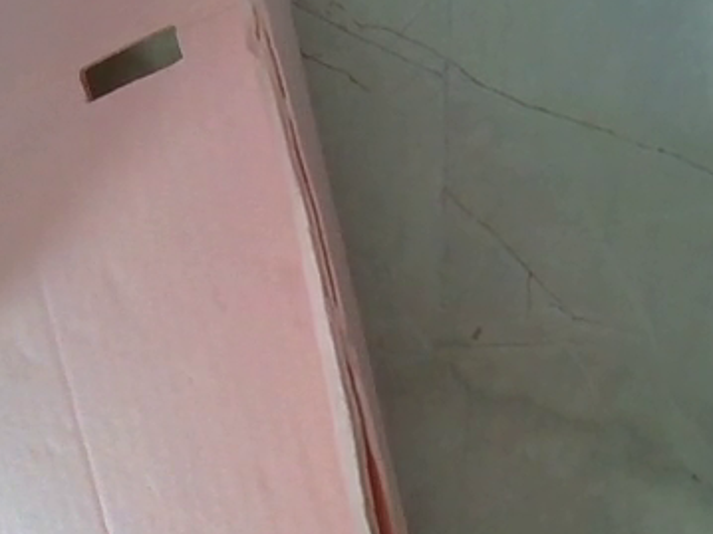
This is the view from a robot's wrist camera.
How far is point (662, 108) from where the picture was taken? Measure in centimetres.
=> 10.5
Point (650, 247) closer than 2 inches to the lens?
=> no
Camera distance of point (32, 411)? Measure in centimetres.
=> 13.9
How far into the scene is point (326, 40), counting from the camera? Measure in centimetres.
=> 12.0
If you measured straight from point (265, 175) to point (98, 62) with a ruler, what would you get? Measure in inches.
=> 1.3
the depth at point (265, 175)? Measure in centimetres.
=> 12.3
